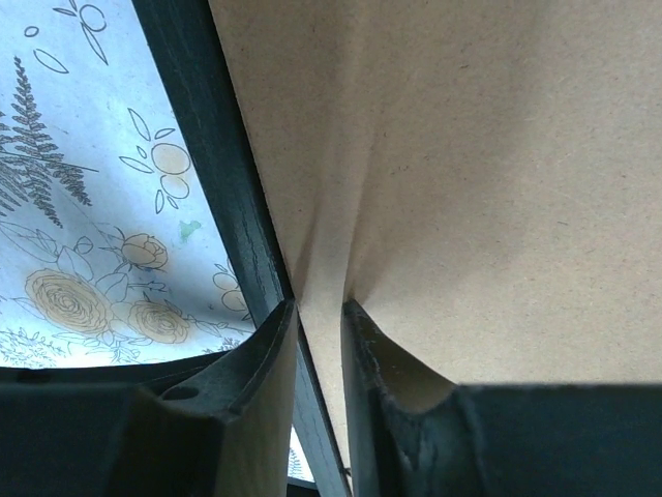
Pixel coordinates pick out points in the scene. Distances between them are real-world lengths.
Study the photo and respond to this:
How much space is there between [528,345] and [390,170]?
3.06 inches

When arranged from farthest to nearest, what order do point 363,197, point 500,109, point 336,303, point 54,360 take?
1. point 54,360
2. point 336,303
3. point 363,197
4. point 500,109

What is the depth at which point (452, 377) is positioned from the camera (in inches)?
6.43

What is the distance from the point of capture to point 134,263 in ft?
0.56

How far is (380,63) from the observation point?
102mm

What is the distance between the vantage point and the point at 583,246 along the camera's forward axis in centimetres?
12.2

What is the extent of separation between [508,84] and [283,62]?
0.05 metres

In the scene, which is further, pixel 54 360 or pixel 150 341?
pixel 54 360

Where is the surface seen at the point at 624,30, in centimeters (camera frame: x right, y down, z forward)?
(5.9, -4.4, 9.1)

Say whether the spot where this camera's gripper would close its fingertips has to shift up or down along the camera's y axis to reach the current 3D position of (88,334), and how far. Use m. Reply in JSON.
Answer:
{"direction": "down", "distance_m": 0.020}

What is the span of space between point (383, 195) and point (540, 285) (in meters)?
0.06

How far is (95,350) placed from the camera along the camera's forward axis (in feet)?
0.69

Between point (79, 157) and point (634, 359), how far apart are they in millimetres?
191

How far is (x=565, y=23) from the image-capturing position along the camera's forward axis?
0.09 meters

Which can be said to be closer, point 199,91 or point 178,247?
point 199,91

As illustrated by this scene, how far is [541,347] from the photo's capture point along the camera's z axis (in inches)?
5.79

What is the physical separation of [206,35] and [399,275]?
0.277 ft

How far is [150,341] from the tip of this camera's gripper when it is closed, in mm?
94

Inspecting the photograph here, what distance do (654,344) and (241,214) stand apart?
13.3 centimetres

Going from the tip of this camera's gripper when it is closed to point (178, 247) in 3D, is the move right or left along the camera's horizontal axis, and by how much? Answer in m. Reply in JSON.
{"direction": "left", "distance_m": 0.051}

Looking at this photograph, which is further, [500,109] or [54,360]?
[54,360]

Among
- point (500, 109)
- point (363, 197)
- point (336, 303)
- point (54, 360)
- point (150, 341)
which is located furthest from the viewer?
point (54, 360)

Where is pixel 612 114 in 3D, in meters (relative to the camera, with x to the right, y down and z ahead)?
(0.063, -0.030, 0.101)

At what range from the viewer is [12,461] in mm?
29

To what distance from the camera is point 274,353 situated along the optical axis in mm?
95

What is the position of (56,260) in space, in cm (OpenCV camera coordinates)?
(-11.0, 0.5, 17.6)

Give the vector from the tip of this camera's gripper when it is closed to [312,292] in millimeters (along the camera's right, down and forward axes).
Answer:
(-2, -5, 0)
